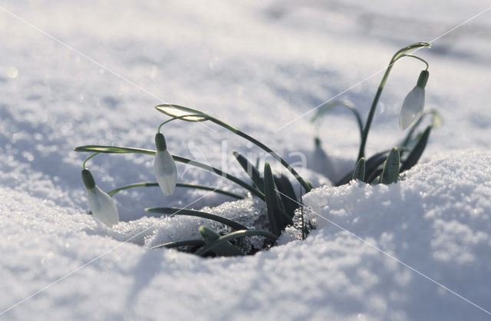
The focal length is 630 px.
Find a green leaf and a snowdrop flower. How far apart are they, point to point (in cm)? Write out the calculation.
Green leaf: at (176, 159), depth ~ 26.6 cm
Snowdrop flower: at (164, 167), depth ~ 24.3 cm
Gap across the image ~ 0.4 cm
Depth gap = 26.6 - 24.3 = 2.3 cm
Straight-line distance = sqrt(gap across the image**2 + depth gap**2) = sqrt(0.4**2 + 2.3**2) = 2.3 cm
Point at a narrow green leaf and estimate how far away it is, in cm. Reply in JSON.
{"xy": [196, 214], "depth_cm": 26.3}
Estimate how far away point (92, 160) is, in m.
0.342
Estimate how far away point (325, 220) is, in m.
0.237
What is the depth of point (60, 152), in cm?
33.9
